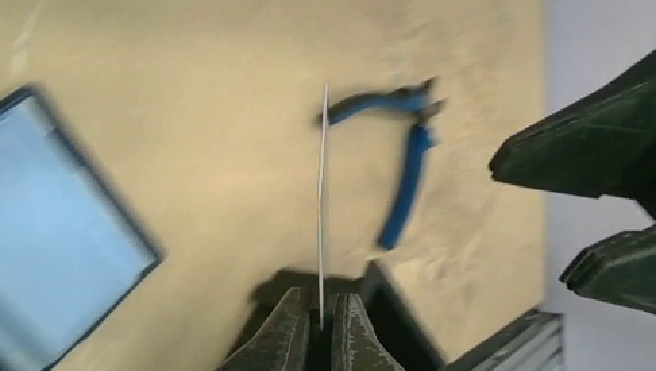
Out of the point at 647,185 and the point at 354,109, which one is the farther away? the point at 354,109
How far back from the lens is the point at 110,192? 282 mm
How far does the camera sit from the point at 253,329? 362 mm
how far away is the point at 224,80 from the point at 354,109 106 mm
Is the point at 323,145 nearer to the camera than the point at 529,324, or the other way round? the point at 323,145
